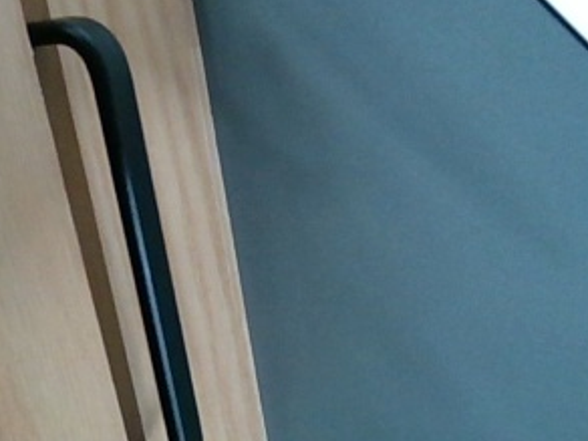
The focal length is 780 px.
The camera sees point (343, 371) at a depth of 39.3 centimetres.
Point (361, 236) sits 36.2 centimetres from the camera.
The camera sees point (218, 421) at a depth of 35.7 centimetres.
The distance separating point (361, 236) and point (260, 262) is roughly 5.4 centimetres.
Of point (564, 117) and point (450, 371), the one sitting further away is point (450, 371).
The distance of point (568, 393) from point (450, 371) is about 5.1 centimetres.
Taking depth into account, point (564, 117) and point (218, 421) are 19.7 centimetres apart.
The z-distance from the camera to point (260, 262) is 38.5 centimetres.
